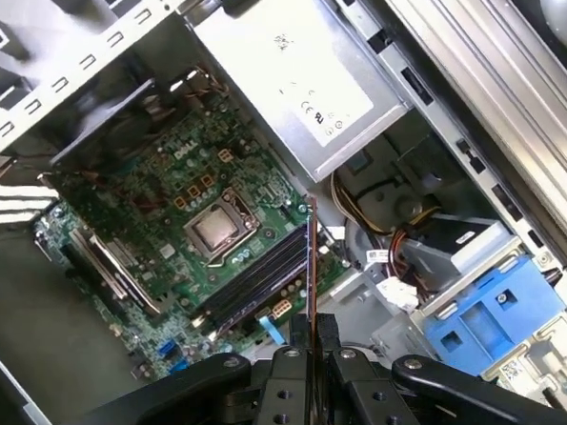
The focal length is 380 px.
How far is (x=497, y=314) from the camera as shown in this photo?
234 mm

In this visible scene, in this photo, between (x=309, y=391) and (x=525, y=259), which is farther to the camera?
(x=525, y=259)

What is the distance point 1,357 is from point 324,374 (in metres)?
0.270

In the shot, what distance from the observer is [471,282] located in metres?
0.242

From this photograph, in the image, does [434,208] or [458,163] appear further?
[434,208]

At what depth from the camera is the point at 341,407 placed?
10.5cm

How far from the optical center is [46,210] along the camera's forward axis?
0.391 meters

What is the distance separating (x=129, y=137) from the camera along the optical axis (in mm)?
299

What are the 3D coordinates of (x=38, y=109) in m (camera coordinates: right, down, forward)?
(-0.152, -0.064, 0.230)

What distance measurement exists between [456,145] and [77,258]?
0.368 metres

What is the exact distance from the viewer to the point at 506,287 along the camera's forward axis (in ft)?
0.766

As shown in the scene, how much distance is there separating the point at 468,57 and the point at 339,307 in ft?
0.976

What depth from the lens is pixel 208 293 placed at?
1.291ft

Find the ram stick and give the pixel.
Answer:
(313, 255)

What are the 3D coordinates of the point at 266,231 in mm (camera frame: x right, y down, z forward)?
(-18, 19, 390)

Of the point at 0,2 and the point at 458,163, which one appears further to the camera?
the point at 0,2

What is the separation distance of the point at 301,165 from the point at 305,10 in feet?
0.327

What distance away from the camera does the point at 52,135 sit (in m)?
0.252
